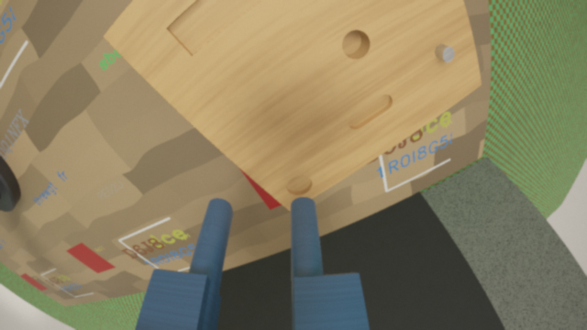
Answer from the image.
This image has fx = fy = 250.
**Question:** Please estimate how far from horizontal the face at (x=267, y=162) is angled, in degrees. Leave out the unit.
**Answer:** 0

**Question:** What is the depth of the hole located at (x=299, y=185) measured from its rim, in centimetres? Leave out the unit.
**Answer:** 0.5

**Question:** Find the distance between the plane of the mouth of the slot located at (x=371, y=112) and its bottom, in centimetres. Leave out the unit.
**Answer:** 0.5

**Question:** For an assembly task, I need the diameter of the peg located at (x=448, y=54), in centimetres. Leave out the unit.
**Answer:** 1.2

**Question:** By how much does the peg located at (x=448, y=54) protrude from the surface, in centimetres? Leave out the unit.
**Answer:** 0.9

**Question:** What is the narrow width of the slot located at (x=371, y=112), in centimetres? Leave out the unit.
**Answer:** 1.4

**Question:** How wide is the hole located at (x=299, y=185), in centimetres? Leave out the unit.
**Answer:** 2.1

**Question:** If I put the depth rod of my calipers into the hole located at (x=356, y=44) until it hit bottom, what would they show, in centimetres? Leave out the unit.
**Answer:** 1.4

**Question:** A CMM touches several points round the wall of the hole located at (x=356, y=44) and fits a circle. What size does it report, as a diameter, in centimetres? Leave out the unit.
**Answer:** 1.9

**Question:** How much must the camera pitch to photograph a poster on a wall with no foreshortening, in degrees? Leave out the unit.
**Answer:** 51

